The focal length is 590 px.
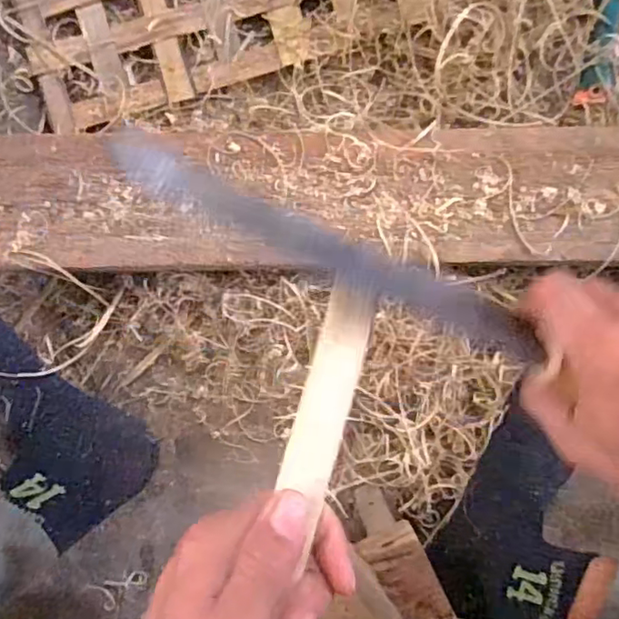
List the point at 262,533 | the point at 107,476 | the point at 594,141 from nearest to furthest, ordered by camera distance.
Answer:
the point at 262,533 < the point at 107,476 < the point at 594,141

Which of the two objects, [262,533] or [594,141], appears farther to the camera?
[594,141]

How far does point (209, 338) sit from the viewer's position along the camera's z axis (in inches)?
20.33

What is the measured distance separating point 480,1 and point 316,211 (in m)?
0.214

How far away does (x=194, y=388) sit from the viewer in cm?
53.1

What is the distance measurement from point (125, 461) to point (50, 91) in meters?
0.328

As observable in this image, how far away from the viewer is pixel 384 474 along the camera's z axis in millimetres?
537

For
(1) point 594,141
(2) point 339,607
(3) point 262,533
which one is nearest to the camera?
(3) point 262,533

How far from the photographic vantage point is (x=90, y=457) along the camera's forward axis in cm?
45.0

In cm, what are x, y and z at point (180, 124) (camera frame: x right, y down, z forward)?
(-11.6, -16.5, 51.5)

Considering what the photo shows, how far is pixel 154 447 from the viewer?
50.4 cm

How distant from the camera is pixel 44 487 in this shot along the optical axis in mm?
415

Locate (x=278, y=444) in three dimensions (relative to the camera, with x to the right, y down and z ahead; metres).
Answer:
(-0.030, 0.123, 0.530)

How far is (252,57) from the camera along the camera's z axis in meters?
0.516

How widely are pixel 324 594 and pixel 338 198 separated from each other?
33.1 centimetres

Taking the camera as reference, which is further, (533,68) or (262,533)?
(533,68)

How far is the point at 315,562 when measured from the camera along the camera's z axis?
0.772ft

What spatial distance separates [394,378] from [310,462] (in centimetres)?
29.9

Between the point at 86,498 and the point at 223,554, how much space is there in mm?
262

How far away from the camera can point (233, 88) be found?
1.707 feet

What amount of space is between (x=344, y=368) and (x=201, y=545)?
9.1cm

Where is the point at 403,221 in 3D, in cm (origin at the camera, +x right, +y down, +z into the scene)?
(7.6, -7.2, 49.2)

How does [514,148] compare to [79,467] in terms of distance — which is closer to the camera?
[79,467]
